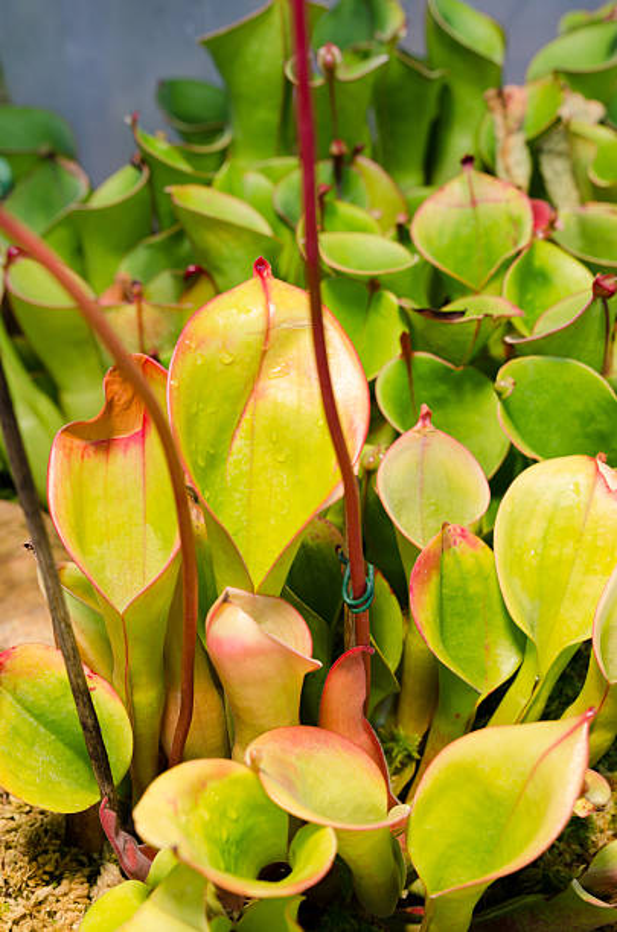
Check whether the rolled leaf tube at 122,542 measures more than 2 centimeters from side to side. (yes/no)
=> Yes.
The teal wire tie — how wide is it in reality?
=> 1.1 centimeters.
Tell me the actual length of the rolled leaf tube at 122,542.
=> 15.2 centimeters.
How far from the teal wire tie at 349,591 is the rolled leaf tube at 122,542?
=> 8.6 centimeters.
Looking at this picture, how long is the teal wire tie?
=> 2.3 centimeters.
